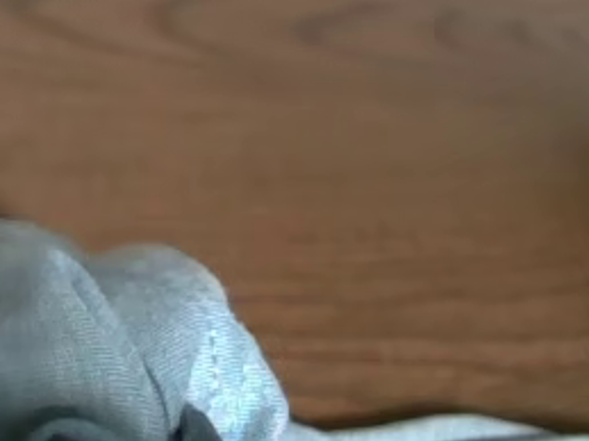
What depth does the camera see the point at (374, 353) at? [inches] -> 15.7 inches.
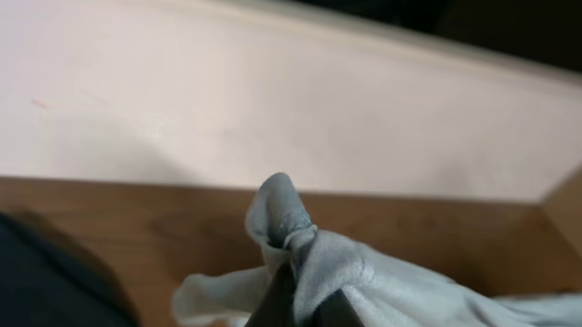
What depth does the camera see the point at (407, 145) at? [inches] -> 27.4 inches.
